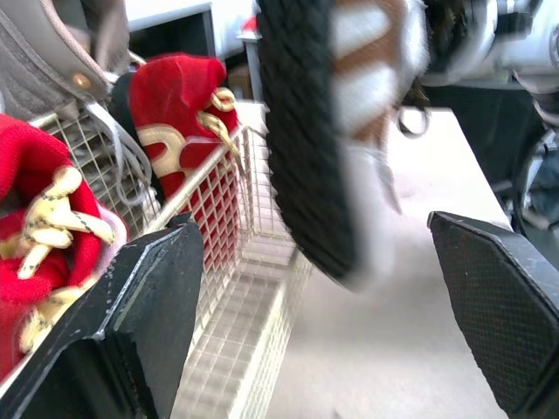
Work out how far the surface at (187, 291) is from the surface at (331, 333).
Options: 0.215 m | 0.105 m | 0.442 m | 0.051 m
0.215 m
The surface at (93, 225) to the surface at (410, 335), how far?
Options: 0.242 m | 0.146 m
0.242 m
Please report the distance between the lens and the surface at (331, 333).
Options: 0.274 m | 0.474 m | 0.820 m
0.274 m
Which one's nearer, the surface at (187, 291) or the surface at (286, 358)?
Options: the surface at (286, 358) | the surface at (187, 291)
the surface at (187, 291)
